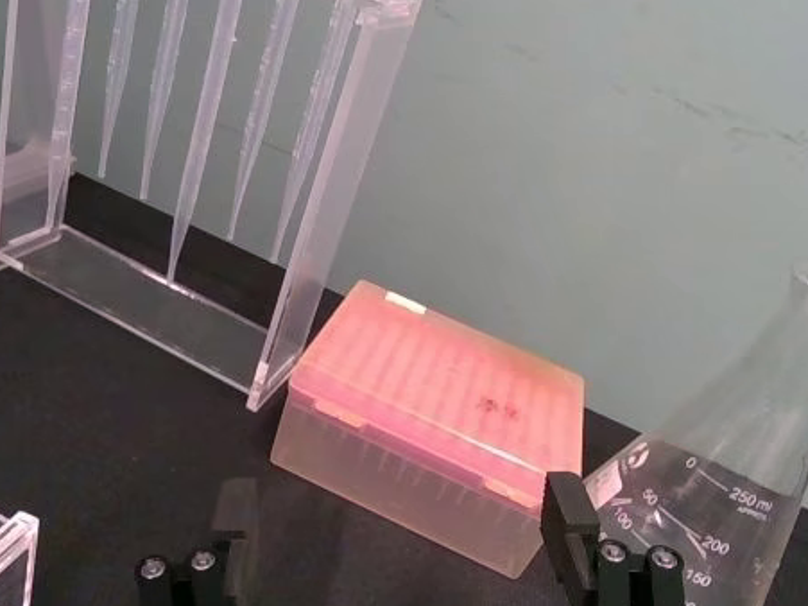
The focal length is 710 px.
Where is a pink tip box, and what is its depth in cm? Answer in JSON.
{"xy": [434, 424], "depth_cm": 26.2}
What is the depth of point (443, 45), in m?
0.61
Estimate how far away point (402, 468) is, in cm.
27.2
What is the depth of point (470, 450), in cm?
26.0
